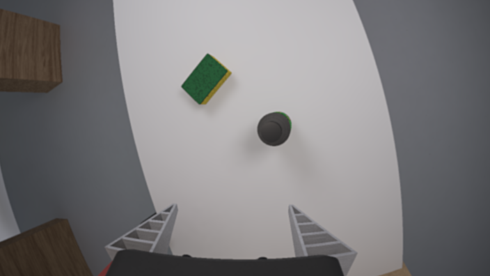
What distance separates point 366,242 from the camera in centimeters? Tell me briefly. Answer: The camera is 42.1 cm from point 366,242.
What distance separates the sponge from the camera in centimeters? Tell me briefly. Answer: The camera is 45.2 cm from the sponge.
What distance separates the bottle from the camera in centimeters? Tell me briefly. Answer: The camera is 33.6 cm from the bottle.
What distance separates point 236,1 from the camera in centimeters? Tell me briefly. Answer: The camera is 46.8 cm from point 236,1.
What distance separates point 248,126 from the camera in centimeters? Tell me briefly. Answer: The camera is 47.3 cm from point 248,126.
